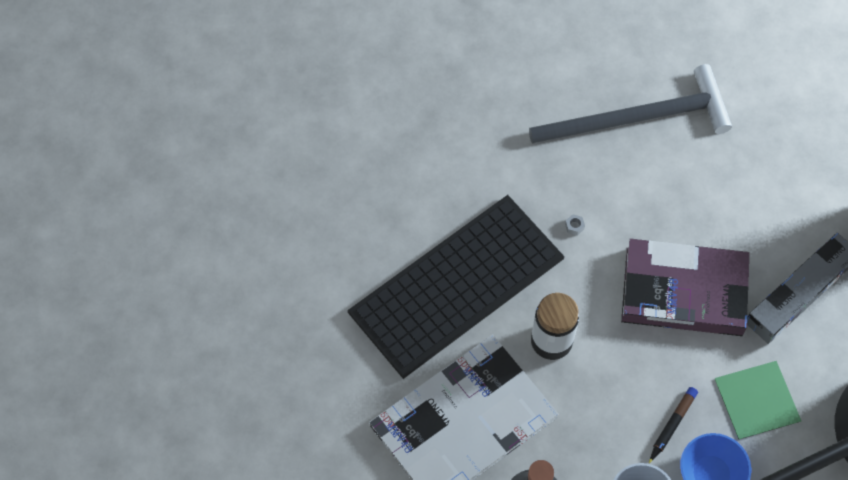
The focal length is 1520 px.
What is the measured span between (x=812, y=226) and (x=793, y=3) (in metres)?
0.395

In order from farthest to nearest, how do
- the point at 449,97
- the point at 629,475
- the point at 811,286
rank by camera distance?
the point at 449,97 → the point at 811,286 → the point at 629,475

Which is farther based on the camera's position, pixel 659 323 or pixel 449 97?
pixel 449 97

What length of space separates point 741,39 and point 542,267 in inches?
20.42

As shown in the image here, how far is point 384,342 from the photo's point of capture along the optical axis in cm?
216.1

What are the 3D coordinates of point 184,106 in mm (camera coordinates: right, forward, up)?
(-370, 2344, 206)

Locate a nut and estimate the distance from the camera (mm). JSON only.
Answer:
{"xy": [578, 221], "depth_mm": 2255}

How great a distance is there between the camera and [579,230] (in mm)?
2241

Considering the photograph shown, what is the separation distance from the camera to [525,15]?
7.928ft

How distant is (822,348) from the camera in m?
2.178

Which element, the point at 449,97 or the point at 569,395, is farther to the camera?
the point at 449,97

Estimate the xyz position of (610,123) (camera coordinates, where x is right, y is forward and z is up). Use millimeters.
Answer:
(284, 2310, 177)

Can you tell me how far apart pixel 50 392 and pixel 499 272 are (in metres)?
0.662

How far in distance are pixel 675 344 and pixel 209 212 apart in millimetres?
712

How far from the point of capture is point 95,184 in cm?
228.6

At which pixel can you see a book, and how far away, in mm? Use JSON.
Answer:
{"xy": [464, 416], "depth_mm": 2114}

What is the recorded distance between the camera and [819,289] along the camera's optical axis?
217.6 cm

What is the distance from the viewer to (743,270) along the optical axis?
2.193m

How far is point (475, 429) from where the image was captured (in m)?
2.107
